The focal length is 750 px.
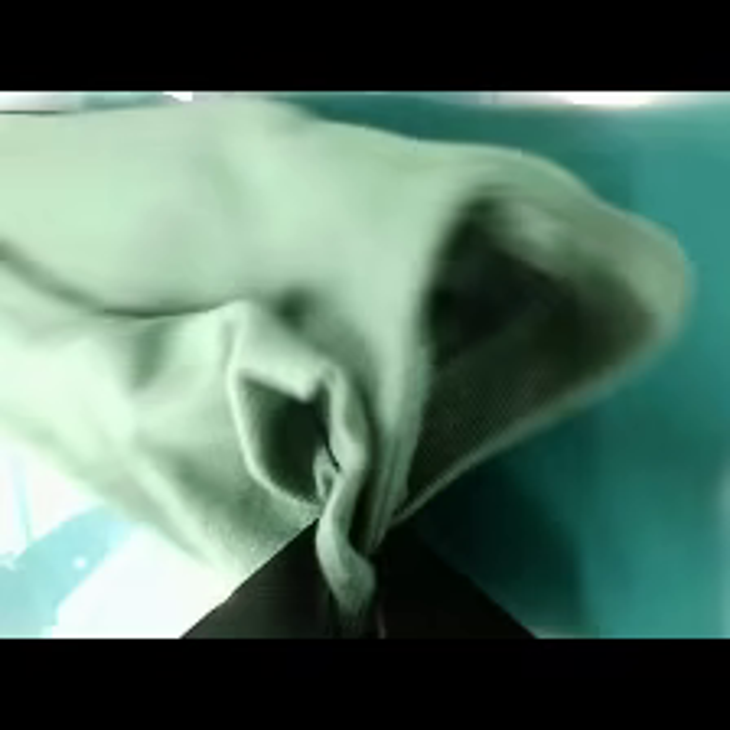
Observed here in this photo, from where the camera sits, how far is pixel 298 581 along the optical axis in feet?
0.409

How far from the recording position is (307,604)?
0.118m

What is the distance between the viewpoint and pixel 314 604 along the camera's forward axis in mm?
120

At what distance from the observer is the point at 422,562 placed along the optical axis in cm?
13.2

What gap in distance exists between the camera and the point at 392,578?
0.415ft
